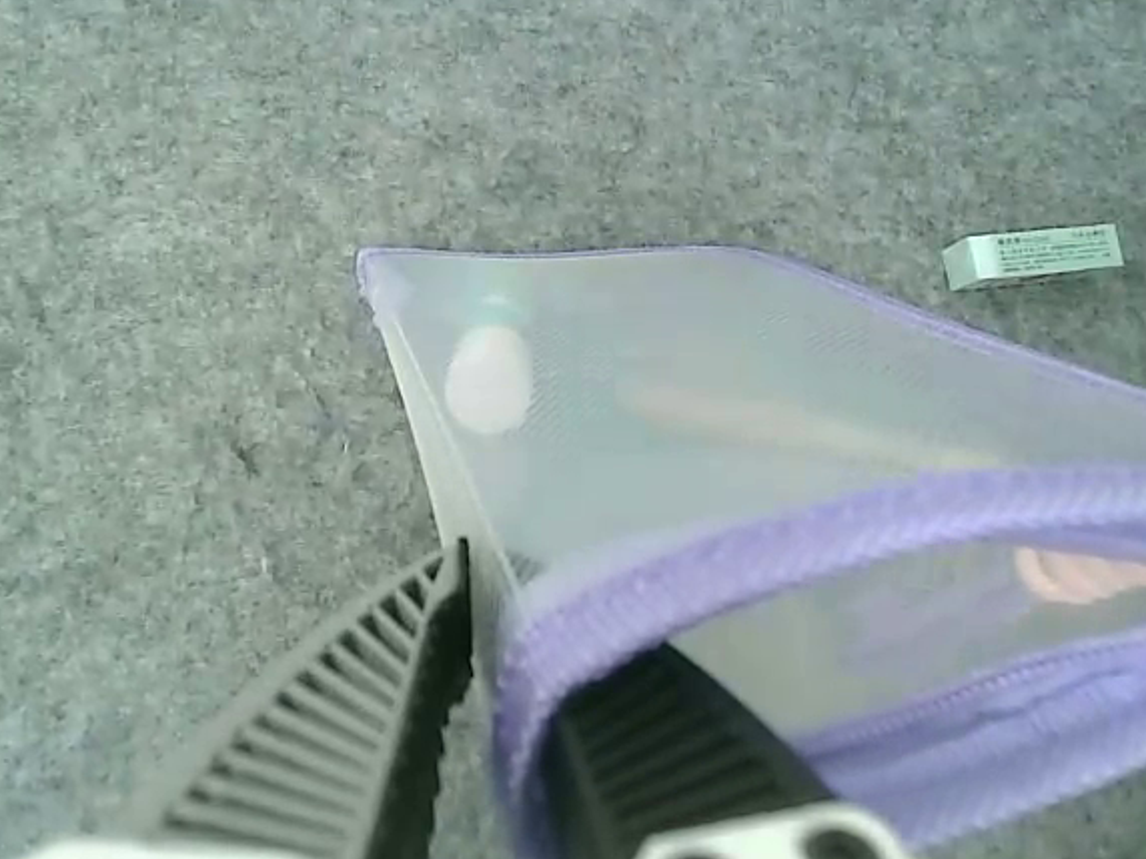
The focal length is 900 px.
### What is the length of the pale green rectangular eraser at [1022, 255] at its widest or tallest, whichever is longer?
6.2 centimetres

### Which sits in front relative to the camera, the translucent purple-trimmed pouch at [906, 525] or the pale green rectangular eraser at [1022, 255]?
the translucent purple-trimmed pouch

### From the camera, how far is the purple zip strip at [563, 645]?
10.1 centimetres

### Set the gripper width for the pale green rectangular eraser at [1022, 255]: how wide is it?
1.7 centimetres

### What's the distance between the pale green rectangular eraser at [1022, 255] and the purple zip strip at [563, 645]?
27.8 centimetres

